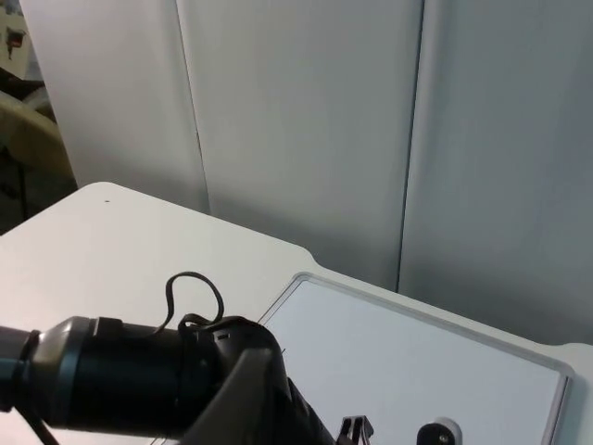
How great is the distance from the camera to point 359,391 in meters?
0.69

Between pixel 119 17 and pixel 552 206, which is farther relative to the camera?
pixel 119 17

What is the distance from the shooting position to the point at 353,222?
2.983 feet

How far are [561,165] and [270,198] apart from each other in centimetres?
48.2

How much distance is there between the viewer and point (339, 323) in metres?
0.78

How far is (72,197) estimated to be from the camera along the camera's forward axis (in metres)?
1.09

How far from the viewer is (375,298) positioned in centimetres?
82.1

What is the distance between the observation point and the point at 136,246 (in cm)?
95.0

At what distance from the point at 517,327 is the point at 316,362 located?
32.6 centimetres

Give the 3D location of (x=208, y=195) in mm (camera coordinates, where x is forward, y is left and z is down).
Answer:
(1086, 168, -84)

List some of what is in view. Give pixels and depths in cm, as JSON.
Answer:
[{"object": "grey partition wall", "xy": [306, 120], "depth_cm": 84.7}]

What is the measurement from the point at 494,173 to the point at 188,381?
0.56 meters

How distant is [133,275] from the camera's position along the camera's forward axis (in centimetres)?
88.8

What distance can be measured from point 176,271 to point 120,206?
0.24 metres

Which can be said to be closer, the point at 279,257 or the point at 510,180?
the point at 510,180

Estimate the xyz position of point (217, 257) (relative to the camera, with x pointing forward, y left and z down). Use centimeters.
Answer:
(92.0, 12.8, 3.0)

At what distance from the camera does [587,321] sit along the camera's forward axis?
0.78 m

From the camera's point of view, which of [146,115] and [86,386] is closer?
[86,386]
